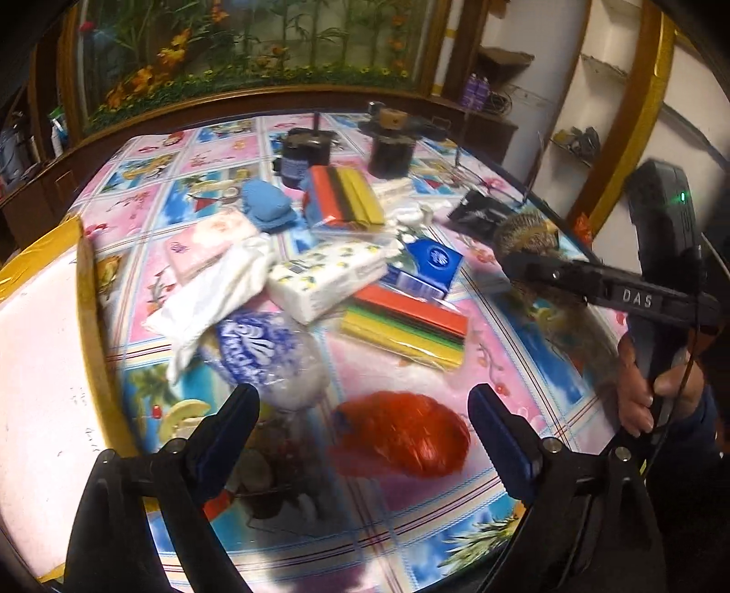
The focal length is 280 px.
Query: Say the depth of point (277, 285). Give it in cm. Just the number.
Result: 17.2
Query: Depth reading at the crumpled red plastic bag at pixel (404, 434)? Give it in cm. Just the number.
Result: 11.2
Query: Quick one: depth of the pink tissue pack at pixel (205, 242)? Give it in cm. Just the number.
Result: 19.5
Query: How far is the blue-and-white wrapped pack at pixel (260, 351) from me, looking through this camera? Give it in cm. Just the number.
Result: 14.2
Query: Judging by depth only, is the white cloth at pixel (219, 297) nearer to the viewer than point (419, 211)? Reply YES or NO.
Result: YES
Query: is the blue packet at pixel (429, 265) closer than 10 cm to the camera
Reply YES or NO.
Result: NO
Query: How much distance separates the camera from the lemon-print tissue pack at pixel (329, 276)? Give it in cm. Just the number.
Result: 16.7
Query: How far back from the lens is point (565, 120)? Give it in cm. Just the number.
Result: 83.0
